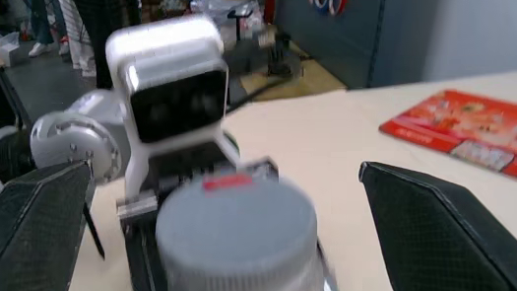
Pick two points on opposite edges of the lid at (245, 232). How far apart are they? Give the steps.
True span ≈ 4.3 cm
Edges: (156, 238), (316, 229)
Apparent span = sqrt((316 - 156)^2 + (238 - 229)^2) = 160 px
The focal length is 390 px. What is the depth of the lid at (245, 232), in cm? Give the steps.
Distance = focal length * true span / apparent span = 390 * 4.3 / 160 = 10.5 cm
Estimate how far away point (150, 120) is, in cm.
16.8
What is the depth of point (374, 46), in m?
1.00
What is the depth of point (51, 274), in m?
0.07
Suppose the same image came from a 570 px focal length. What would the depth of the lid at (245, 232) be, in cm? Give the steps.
Distance = focal length * true span / apparent span = 570 * 4.3 / 160 = 15.3 cm
